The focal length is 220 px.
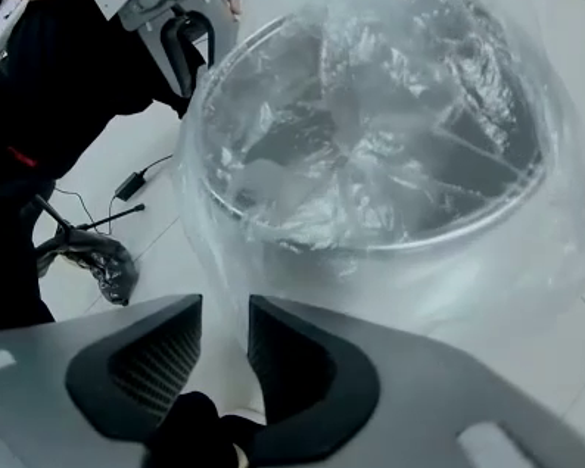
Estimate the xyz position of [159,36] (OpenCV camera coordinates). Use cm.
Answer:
(-12.8, -20.7, 14.5)

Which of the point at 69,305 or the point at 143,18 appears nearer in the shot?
the point at 143,18

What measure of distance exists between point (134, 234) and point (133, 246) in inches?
1.57

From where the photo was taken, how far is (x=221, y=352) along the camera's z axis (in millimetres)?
399

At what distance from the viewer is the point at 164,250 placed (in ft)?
1.700

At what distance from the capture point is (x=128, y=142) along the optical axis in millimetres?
767

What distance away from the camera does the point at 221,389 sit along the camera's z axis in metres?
0.371

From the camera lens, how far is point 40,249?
307 millimetres

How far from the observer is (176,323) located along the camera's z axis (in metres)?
0.087

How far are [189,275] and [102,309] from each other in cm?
37.1

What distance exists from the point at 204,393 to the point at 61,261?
0.889 m

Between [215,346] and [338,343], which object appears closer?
[338,343]

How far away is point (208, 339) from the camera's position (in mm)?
414

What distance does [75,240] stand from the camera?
0.369 metres

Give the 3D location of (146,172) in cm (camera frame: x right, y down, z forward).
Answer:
(-51.1, -20.5, 64.9)

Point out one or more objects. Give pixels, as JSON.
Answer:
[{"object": "draped film", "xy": [376, 259]}]

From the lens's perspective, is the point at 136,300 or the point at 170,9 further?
the point at 136,300

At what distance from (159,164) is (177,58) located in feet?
1.876
